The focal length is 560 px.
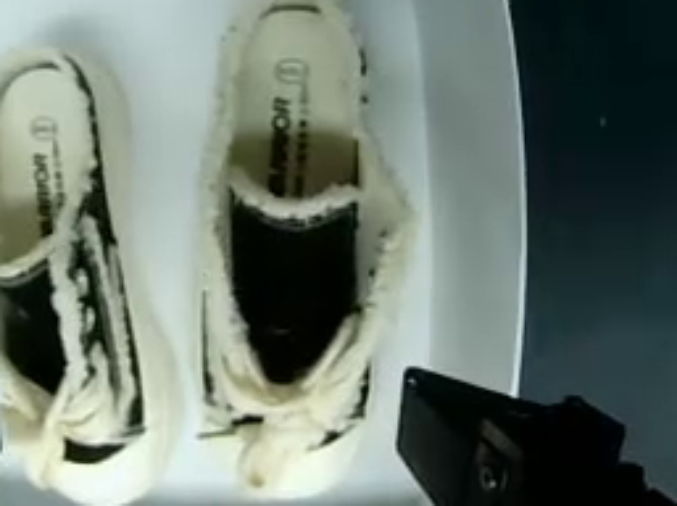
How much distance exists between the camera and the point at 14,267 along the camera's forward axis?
22.1 cm

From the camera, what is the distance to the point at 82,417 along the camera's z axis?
23.4 centimetres

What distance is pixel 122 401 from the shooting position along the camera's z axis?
0.815 feet

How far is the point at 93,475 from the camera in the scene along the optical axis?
0.847 feet

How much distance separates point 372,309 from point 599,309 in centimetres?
18.3

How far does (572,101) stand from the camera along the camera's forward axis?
295mm

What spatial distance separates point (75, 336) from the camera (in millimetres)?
215

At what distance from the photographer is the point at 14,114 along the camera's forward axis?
24.8cm

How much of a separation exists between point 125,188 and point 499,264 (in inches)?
7.91

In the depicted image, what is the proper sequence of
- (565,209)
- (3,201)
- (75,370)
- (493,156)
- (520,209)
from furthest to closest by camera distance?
1. (565,209)
2. (3,201)
3. (75,370)
4. (493,156)
5. (520,209)

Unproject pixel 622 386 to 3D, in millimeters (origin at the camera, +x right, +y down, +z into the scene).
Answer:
(192, 90, 327)

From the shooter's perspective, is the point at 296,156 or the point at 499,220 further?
the point at 296,156

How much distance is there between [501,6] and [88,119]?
0.630 feet

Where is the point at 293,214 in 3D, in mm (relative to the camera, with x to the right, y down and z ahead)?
(-17, -15, 217)

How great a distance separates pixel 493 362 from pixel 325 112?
141mm

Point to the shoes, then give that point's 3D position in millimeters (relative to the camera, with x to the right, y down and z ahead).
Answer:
(291, 444), at (-18, 85, 240)

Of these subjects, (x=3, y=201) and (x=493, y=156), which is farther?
(x=3, y=201)

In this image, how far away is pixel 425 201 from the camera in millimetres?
299
